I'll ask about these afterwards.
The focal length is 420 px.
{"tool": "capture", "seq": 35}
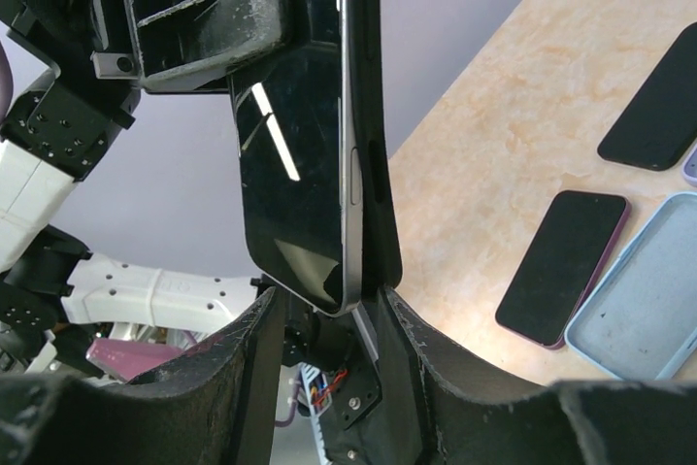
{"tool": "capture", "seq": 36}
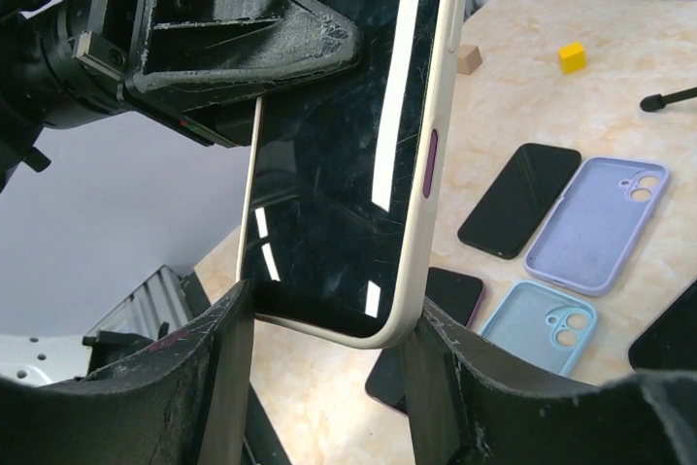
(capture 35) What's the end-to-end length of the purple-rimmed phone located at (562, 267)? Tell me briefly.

Probably 15 cm.

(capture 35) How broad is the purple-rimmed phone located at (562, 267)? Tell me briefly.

Probably around 7 cm.

